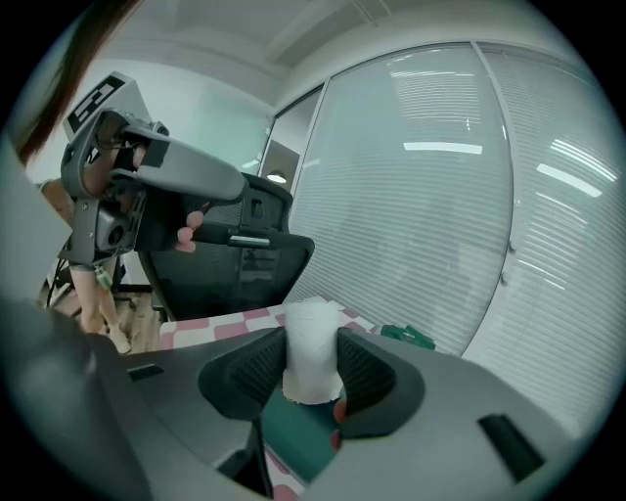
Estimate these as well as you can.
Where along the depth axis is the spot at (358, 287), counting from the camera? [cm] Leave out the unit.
60.5
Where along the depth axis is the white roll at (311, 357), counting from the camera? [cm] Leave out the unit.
8.7
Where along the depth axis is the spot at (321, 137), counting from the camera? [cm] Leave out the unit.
83.2
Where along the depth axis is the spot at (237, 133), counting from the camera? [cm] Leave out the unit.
131.0
